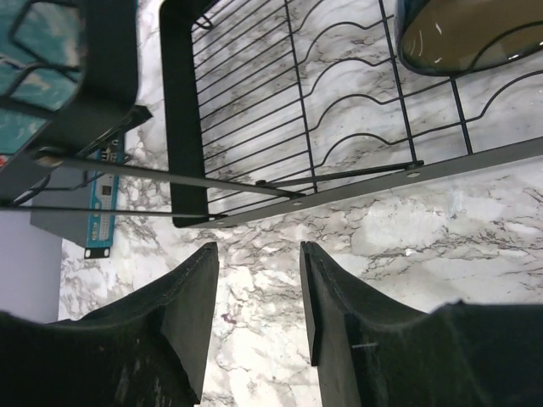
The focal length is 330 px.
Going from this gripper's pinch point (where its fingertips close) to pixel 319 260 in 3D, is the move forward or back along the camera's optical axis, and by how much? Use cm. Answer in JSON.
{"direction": "back", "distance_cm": 3.4}

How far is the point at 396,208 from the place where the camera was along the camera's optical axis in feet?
0.935

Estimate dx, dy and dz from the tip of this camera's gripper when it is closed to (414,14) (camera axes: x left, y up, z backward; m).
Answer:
(-0.084, 0.126, -0.033)

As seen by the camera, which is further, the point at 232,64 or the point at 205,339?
the point at 232,64

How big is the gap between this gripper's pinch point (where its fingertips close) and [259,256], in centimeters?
23.1

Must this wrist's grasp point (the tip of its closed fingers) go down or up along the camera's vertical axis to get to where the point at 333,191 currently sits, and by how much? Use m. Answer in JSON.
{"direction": "up", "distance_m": 0.031}

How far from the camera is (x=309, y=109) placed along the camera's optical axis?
34.5 centimetres

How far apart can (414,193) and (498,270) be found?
8.2 cm

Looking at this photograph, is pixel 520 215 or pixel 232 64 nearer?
pixel 520 215

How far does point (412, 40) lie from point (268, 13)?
241mm

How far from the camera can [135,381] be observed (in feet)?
0.208

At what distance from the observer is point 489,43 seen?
0.227 meters

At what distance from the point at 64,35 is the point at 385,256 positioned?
267 millimetres

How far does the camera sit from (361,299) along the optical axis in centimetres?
8.2

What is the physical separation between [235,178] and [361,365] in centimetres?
36.1

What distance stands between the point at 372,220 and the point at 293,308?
0.124m

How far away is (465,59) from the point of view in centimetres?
23.1

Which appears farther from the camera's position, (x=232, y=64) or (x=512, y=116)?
(x=232, y=64)

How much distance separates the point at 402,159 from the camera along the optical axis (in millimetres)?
284

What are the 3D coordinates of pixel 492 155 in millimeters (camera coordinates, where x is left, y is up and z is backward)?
(-137, 32, -206)

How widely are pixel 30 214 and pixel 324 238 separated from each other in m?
0.708

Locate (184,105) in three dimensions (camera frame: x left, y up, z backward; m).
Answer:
(0.111, 0.124, -0.409)

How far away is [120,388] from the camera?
0.201 ft

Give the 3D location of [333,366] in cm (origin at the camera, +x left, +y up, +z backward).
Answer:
(-1.4, -3.9, -7.9)

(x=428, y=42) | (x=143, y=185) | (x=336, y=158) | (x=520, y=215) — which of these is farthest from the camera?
(x=143, y=185)

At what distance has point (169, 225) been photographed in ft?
1.584

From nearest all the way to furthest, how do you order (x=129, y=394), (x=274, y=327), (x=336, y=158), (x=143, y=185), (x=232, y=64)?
1. (x=129, y=394)
2. (x=336, y=158)
3. (x=274, y=327)
4. (x=232, y=64)
5. (x=143, y=185)
